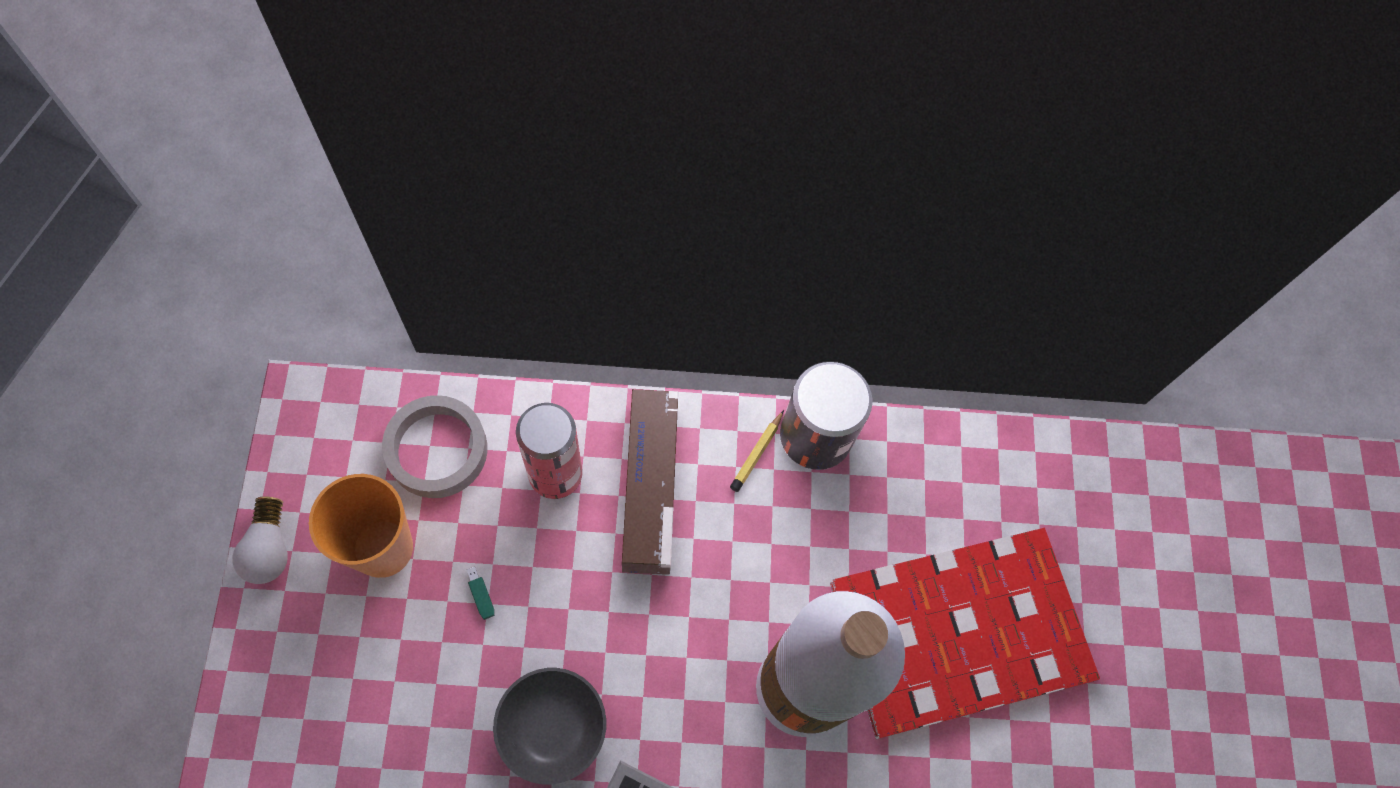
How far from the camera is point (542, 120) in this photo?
1.230 meters

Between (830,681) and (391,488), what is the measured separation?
1.393ft

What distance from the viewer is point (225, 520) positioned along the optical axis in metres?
1.742

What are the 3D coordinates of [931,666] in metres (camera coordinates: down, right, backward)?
(0.254, 0.215, -1.054)

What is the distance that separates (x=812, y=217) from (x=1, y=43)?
3.695 feet

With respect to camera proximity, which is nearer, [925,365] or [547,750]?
[547,750]

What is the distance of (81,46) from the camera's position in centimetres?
203.9

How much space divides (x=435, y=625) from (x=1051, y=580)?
0.587m

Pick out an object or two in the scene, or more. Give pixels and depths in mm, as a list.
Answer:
- bulb (262, 544): 1033 mm
- box (650, 482): 1077 mm

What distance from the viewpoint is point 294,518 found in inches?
42.85

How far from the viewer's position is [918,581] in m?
1.082

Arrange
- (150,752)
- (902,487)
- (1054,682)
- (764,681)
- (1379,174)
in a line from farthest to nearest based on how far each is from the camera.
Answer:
(150,752)
(1379,174)
(902,487)
(1054,682)
(764,681)

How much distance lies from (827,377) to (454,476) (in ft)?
1.208

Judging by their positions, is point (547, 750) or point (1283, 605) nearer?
point (547, 750)

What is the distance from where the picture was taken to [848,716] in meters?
0.865

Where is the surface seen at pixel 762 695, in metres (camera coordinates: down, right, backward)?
(0.270, 0.056, -1.012)

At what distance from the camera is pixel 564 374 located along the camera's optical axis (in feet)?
6.099

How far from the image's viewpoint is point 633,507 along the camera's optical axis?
3.503 ft
